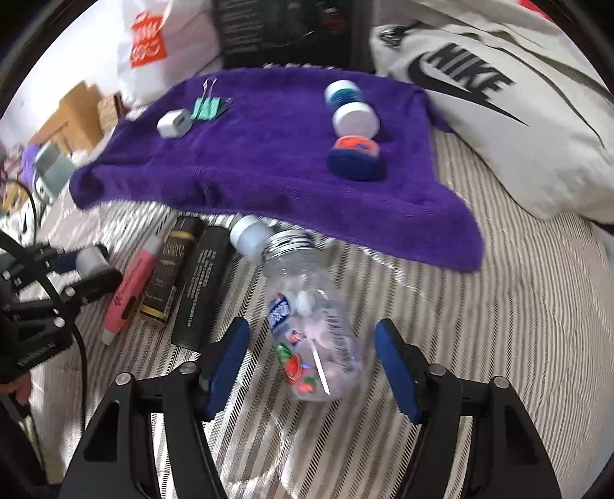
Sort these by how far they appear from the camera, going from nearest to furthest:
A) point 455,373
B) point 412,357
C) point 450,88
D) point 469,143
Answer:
point 412,357, point 455,373, point 450,88, point 469,143

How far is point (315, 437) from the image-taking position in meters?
0.10

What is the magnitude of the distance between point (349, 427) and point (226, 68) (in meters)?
0.47

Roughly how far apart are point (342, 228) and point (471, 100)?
0.18 meters

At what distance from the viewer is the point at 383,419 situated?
98 millimetres

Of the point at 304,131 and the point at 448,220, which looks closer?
the point at 448,220

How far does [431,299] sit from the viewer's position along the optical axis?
0.413 ft

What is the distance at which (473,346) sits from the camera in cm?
11.1

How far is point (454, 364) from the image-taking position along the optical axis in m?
0.11

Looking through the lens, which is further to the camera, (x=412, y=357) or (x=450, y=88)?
(x=450, y=88)

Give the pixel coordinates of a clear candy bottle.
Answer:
(311, 326)

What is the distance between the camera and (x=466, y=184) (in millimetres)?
168

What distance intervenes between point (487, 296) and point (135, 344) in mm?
234

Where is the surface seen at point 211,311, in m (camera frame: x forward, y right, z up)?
(0.121, -0.056, -0.028)

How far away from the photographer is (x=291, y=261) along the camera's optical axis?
0.11 meters

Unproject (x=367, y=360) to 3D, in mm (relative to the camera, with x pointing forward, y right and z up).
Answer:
(113, 29, -51)

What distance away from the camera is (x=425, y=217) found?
108 mm

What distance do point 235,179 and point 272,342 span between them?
0.09 meters
